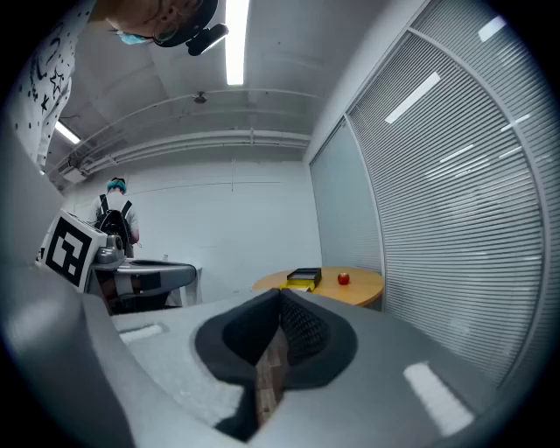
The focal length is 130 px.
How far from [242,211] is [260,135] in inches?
50.19

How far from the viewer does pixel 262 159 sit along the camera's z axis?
2392mm

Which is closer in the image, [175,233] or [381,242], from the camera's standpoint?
[381,242]

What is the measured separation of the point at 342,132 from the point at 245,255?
7.103 ft

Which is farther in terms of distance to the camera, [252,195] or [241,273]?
[252,195]

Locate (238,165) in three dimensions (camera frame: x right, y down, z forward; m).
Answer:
(-0.780, -1.095, 2.281)

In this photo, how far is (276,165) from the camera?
7.934ft

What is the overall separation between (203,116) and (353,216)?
3086mm

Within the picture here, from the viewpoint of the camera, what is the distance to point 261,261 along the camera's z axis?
6.769 feet

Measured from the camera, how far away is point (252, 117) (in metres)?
2.072

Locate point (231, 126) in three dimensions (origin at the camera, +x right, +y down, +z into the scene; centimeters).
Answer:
(-87.6, -176.0, 197.3)

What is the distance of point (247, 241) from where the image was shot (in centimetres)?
208.6

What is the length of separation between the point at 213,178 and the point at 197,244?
1.177 metres

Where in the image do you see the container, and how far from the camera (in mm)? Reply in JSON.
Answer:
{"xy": [304, 278], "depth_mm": 871}

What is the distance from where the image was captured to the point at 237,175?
2248 millimetres

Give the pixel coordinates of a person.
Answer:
(115, 210)

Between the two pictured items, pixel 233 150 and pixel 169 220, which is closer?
pixel 169 220

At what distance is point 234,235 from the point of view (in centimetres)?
206.9

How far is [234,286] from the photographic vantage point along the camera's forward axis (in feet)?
6.347
